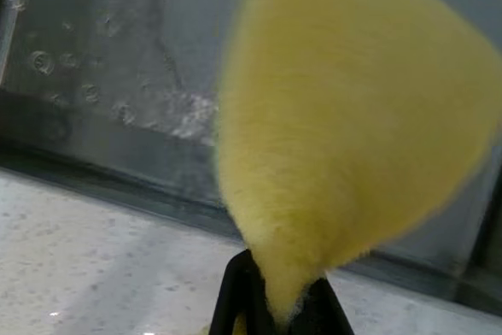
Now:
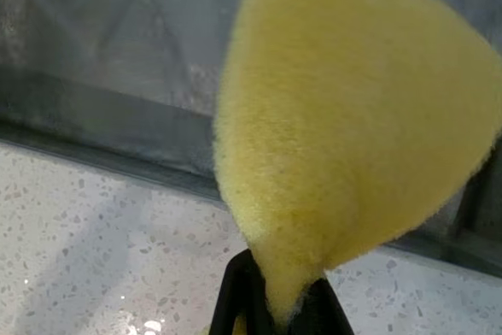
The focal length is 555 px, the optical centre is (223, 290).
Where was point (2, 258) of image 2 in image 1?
[33, 292]
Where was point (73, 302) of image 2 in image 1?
out of view
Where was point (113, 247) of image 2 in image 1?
[141, 284]
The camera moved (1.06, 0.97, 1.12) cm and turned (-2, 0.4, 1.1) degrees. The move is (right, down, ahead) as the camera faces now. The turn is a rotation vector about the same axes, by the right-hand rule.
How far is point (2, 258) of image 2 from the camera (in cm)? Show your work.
In image 1: (33, 292)
Lens distortion: small
Without the rotation = (33, 292) rotated by (2, -0.4, -1.1) degrees = (28, 276)
Shift in x = 28 - 2 = 26 px
Pixels from centre = 28 - 223 = -195 px
Depth = (focal length * move right - pixels from centre * move ahead) / shift = (555 * 1.06 - (-195) * 1.12) / 26 = (588.3 - (-218.4)) / 26 = 806.7 / 26 = 31.0 cm
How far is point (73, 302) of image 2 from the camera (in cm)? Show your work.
In image 1: out of view, so can't triangulate
Depth by eye: about 30.0 cm
